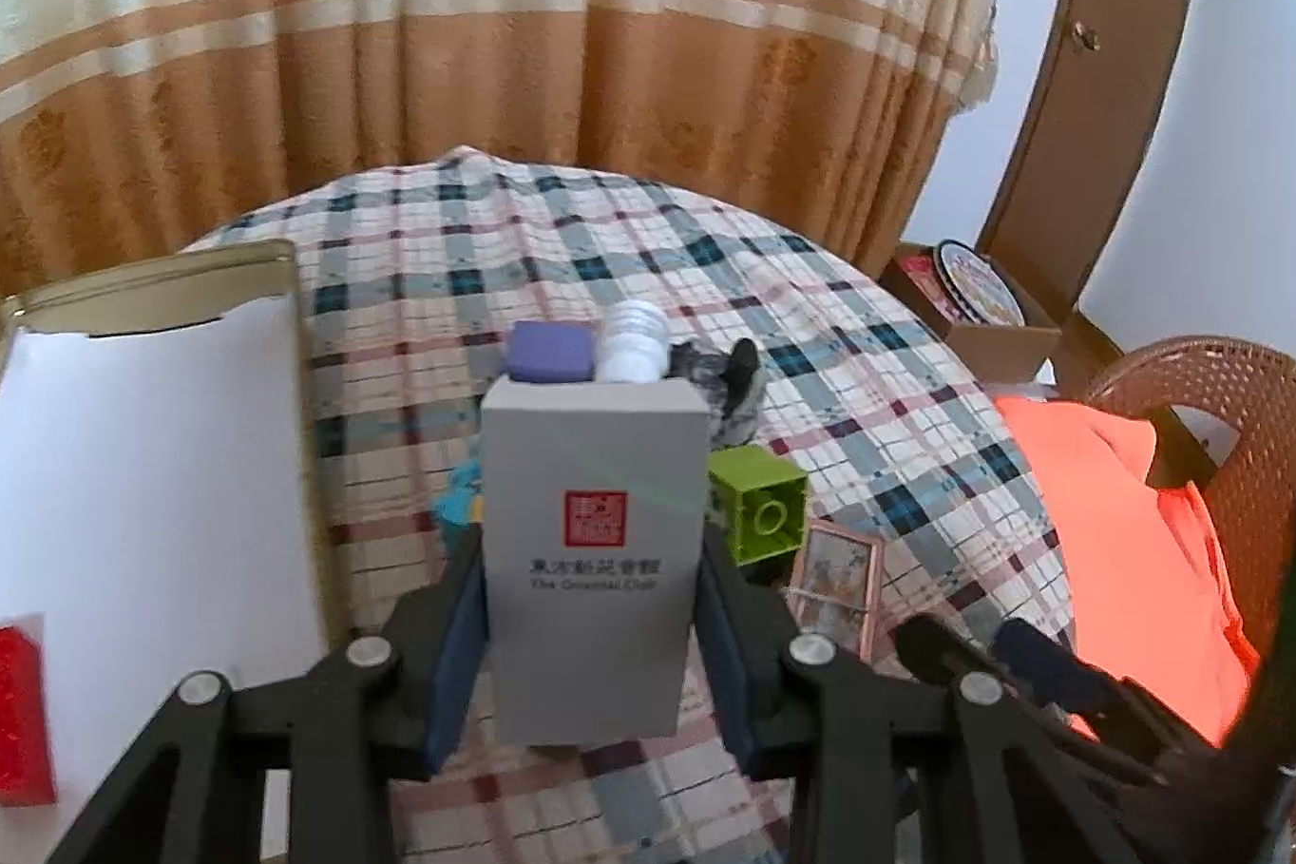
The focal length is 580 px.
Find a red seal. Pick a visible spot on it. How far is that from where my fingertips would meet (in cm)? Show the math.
Where the fingertips would meet: at (588, 547), depth ~ 13.1 cm
Red seal: at (596, 519), depth ~ 10.1 cm
Ahead = object depth - fingertip depth = 10.1 - 13.1 = -3.0 cm
Right of the fingertips ~ 0.1 cm
Down from the fingertips ~ -1.3 cm
Distance = sqrt(ahead**2 + right**2 + down**2) = sqrt((-3.0)**2 + 0.1**2 + (-1.3)**2) = 3.3 cm
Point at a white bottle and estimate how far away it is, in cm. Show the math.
Position in the image: (636, 338)
Opposite edges: (596, 340), (671, 344)
Apparent size = sqrt((671 - 596)**2 + (344 - 340)**2) = 75 px
Actual size ~ 3.5 cm
Distance = focal length * actual size / apparent size = 580 * 3.5 / 75 = 27.1 cm
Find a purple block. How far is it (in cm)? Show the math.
Position in the image: (552, 353)
Opposite edges: (505, 353), (595, 353)
Apparent size = 595 - 505 = 90 px
Actual size ~ 4.2 cm
Distance = focal length * actual size / apparent size = 580 * 4.2 / 90 = 27.1 cm
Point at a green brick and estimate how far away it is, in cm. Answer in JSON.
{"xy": [759, 517], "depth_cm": 19.7}
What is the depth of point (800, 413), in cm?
28.3
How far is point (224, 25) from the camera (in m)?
0.411
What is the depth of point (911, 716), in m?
0.064
